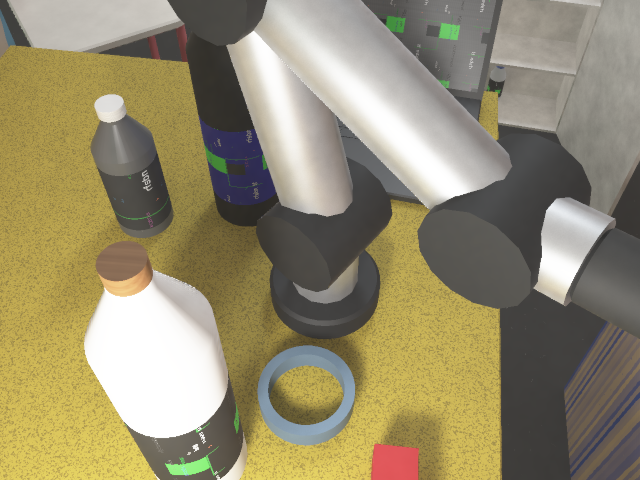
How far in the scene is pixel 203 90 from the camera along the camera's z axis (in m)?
0.650

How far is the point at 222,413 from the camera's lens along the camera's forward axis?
49.6 cm

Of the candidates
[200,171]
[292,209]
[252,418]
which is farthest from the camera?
[200,171]

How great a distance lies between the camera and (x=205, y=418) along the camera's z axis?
18.65 inches

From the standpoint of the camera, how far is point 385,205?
24.76 inches

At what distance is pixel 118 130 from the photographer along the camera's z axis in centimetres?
68.2

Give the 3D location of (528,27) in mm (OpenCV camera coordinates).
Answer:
(698, -711, 2149)

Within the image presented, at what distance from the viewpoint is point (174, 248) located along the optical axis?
780 mm

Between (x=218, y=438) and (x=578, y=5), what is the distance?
1803mm

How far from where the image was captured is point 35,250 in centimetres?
78.0

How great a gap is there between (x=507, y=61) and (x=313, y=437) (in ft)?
5.821

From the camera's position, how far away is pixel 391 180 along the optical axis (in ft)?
2.735

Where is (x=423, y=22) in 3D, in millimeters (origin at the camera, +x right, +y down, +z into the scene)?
(148, -310, 916)

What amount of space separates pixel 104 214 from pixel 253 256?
20.6cm

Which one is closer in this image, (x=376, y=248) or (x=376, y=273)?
(x=376, y=273)

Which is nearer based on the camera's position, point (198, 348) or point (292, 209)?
point (198, 348)

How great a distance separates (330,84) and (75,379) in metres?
0.424
